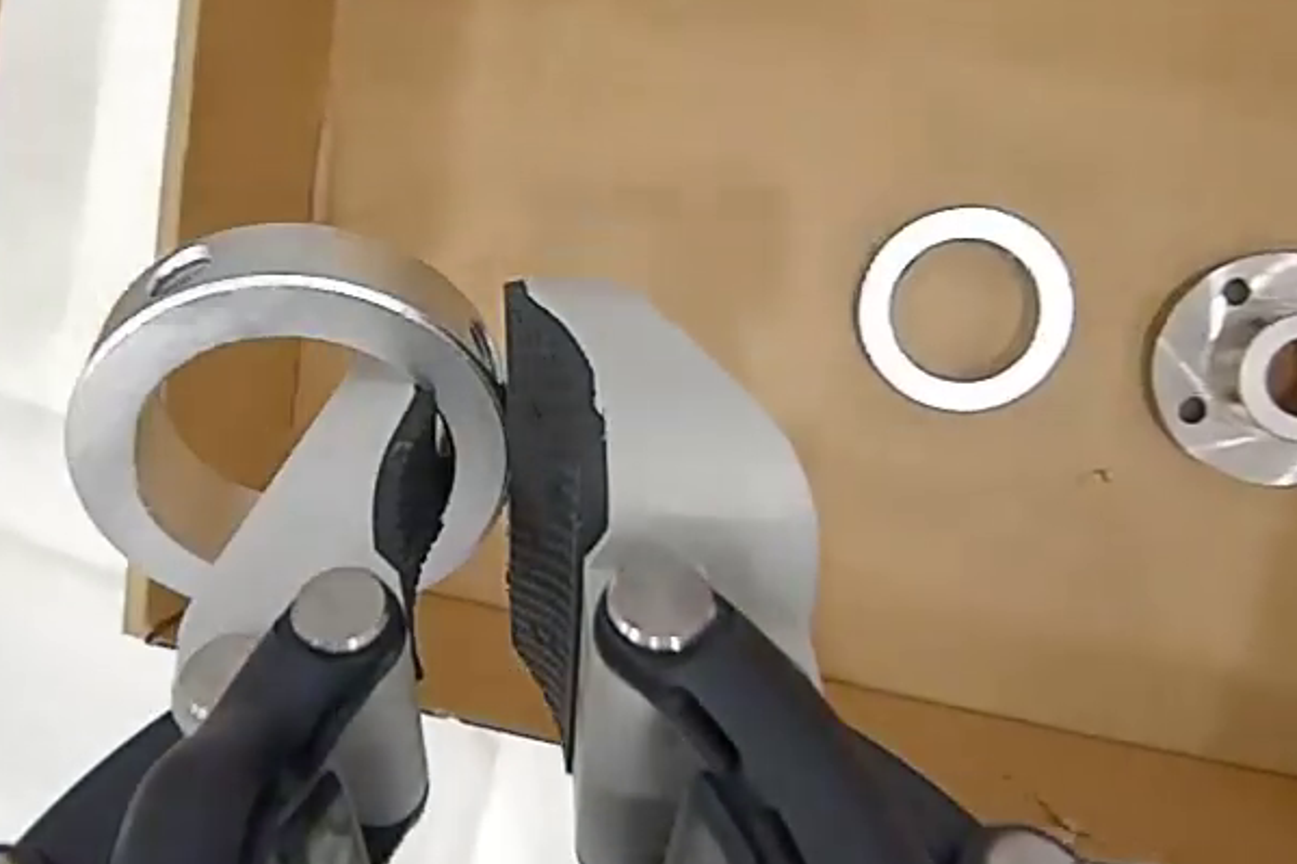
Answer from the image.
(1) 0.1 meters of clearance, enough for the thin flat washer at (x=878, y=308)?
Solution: Yes
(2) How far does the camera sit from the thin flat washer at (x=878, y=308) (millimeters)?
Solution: About 261 millimeters
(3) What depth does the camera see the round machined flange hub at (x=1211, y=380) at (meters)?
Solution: About 0.246 meters
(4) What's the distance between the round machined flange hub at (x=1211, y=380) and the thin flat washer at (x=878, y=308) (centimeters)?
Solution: About 8.2 centimeters
